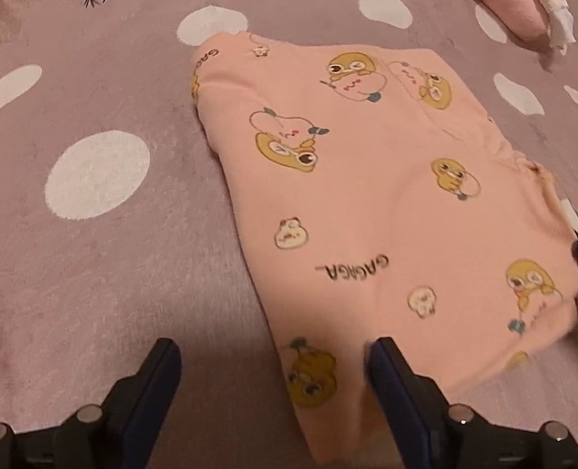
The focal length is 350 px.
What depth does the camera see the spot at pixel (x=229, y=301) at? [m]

Around 0.143 m.

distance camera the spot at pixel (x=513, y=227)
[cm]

16.0 cm.

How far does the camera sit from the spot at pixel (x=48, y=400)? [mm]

About 106 mm from the camera.

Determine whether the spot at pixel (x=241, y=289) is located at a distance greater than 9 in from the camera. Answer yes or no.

no

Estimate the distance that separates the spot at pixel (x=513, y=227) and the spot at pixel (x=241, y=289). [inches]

5.7 in or so.

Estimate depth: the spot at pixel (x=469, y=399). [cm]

Estimated at 12.6 cm.

